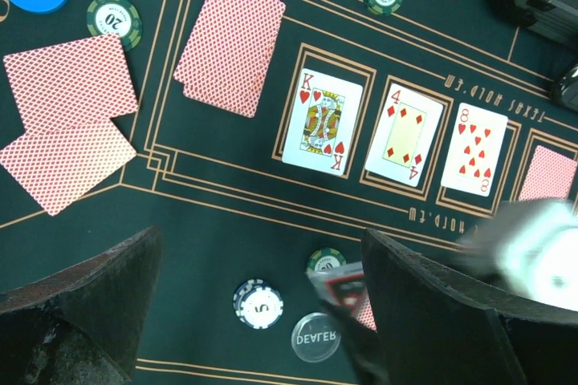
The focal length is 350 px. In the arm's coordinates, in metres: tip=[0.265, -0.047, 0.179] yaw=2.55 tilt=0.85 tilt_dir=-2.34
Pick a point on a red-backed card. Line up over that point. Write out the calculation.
Red-backed card: pixel (61, 160)
Going straight down, the gripper lands at: (224, 204)
Error right in the image ≈ -0.132 m
Error up in the image ≈ 0.037 m
Image right, in the arm's axes = (cos(yaw), sin(yaw)) = (cos(2.55), sin(2.55)) = (-0.830, 0.558)
Image up, in the arm's axes = (-sin(yaw), cos(yaw)) = (-0.558, -0.830)
Move = error right × image right + error up × image up = -0.132 × (-0.830, 0.558) + 0.037 × (-0.558, -0.830) = (0.089, -0.104) m
Goal = tip + move = (0.265, -0.047) + (0.089, -0.104) = (0.354, -0.151) m
Length of the move = √(0.089² + (-0.104)²) = 0.137 m
Lined up to begin with (within 0.02 m)? 0.137 ≥ 0.02, so no
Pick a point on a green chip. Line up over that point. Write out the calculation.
Green chip: pixel (325, 260)
Going straight down, the gripper lands at: (224, 204)
Error right in the image ≈ 0.096 m
Error up in the image ≈ -0.053 m
Image right, in the arm's axes = (cos(yaw), sin(yaw)) = (cos(2.55), sin(2.55)) = (-0.830, 0.558)
Image up, in the arm's axes = (-sin(yaw), cos(yaw)) = (-0.558, -0.830)
Move = error right × image right + error up × image up = 0.096 × (-0.830, 0.558) + (-0.053) × (-0.558, -0.830) = (-0.050, 0.098) m
Goal = tip + move = (0.265, -0.047) + (-0.050, 0.098) = (0.215, 0.051) m
Length of the move = √((-0.050)² + 0.098²) = 0.110 m
Lined up to begin with (within 0.02 m)? 0.110 ≥ 0.02, so no
